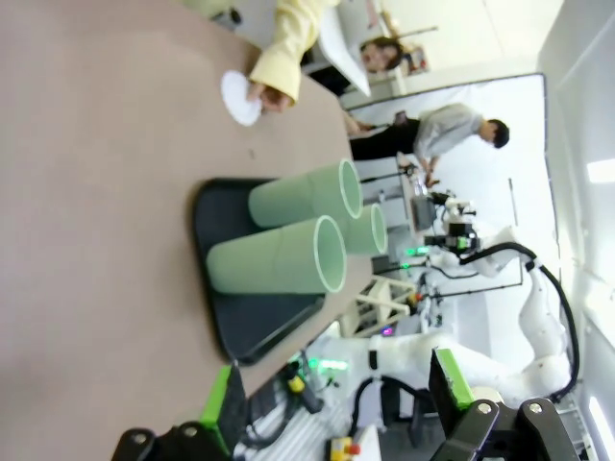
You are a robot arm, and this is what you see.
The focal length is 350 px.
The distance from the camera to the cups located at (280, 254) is 37.6cm.
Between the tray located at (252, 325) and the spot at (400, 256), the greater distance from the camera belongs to the spot at (400, 256).
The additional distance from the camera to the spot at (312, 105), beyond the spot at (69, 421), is 61.8cm.
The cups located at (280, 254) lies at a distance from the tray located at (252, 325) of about 17.4cm.
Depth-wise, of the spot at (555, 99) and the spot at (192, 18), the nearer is the spot at (192, 18).
